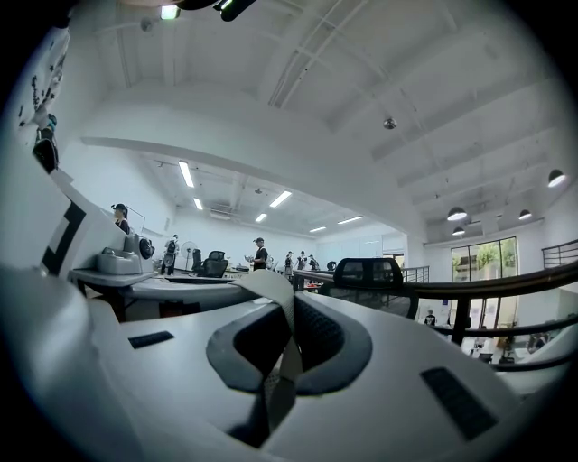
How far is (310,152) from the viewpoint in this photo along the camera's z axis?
2.030 metres

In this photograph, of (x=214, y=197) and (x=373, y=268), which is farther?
(x=214, y=197)

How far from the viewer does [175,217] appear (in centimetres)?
508.3

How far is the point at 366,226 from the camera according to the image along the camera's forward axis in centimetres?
527.8

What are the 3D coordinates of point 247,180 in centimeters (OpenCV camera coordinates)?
(-145.7, -157.0, 422.3)

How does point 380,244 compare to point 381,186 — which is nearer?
point 381,186

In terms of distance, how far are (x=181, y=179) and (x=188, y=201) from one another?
6.259 feet

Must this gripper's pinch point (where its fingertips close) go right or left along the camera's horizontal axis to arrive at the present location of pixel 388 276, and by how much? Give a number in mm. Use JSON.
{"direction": "right", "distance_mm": 500}

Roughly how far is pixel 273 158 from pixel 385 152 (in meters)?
2.753

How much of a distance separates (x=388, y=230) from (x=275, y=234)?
15.910 ft

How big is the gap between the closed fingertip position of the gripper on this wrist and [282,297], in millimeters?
13

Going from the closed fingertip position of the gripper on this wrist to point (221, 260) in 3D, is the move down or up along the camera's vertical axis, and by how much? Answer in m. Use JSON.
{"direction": "down", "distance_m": 0.559}

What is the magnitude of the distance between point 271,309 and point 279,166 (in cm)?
189.2

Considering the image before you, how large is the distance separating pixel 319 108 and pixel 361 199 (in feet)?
6.308

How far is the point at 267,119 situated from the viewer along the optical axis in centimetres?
174.8

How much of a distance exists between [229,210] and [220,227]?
895 mm

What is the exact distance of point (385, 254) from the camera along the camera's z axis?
4.555 m

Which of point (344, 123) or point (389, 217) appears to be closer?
point (344, 123)

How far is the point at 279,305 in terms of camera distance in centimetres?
8.6

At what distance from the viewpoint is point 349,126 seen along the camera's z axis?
221.8 cm

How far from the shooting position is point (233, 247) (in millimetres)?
5915

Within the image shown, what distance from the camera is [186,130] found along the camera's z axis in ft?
3.960

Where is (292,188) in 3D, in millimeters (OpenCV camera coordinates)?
(-3, -601, 2016)

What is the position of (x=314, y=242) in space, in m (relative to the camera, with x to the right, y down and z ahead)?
(1.126, 0.730, 6.789)

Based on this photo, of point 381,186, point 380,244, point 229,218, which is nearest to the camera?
point 381,186

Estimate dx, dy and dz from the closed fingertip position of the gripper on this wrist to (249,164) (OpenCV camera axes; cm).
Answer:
(-51.8, -83.2, 144.8)

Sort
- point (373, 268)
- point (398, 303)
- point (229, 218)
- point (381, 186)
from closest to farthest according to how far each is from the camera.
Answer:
point (398, 303)
point (373, 268)
point (381, 186)
point (229, 218)
